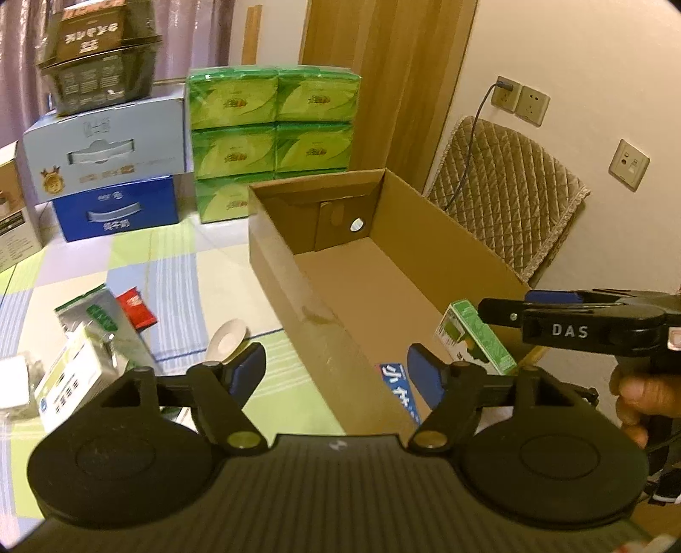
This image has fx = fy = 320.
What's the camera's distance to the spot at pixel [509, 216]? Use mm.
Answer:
711 mm
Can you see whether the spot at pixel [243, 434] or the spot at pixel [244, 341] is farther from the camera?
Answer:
the spot at pixel [244, 341]
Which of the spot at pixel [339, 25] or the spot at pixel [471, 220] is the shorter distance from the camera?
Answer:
the spot at pixel [339, 25]
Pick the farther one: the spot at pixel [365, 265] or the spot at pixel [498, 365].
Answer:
the spot at pixel [365, 265]
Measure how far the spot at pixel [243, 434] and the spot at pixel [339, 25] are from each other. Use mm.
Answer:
756 mm
